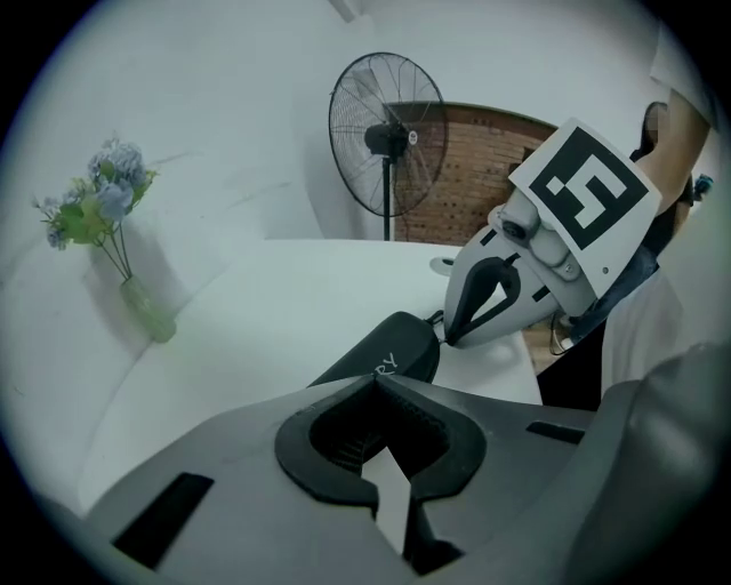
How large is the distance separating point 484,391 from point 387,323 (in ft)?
0.40

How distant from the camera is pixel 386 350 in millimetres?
132

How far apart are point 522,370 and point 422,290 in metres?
0.17

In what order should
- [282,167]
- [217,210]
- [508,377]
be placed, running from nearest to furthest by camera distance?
1. [508,377]
2. [217,210]
3. [282,167]

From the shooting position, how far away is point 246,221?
0.40 meters

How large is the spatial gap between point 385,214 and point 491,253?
890 mm

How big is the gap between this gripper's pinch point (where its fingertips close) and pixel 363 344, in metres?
0.03

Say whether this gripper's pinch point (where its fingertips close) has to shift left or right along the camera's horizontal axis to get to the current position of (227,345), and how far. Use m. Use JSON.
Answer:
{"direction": "left", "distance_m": 0.206}

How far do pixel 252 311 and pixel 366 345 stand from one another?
0.696 feet

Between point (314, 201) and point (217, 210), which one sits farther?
point (314, 201)

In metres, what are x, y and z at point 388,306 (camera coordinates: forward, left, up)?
(0.237, -0.026, -0.022)

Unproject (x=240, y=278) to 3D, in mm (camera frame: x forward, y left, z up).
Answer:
(320, 279, 27)

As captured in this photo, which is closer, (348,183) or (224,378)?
(224,378)

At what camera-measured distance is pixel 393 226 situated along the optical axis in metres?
1.72

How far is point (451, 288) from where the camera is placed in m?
0.16

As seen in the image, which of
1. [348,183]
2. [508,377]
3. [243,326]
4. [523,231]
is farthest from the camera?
[348,183]

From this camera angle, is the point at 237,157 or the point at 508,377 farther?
the point at 237,157

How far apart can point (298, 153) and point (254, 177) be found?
25.4 cm

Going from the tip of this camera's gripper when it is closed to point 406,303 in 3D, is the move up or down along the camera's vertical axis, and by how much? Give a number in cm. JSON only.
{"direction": "up", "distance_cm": 3.6}

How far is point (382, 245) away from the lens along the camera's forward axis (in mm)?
378

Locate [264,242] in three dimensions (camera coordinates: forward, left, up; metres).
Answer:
(0.454, 0.312, 0.142)

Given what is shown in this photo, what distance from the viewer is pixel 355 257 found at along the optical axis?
0.34 metres

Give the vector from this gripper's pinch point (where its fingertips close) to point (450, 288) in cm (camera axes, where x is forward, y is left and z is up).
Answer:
(4.9, -7.0, 5.6)

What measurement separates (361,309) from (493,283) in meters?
0.17

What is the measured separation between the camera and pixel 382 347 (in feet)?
0.44

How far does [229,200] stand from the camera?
332mm

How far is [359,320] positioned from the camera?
222 mm
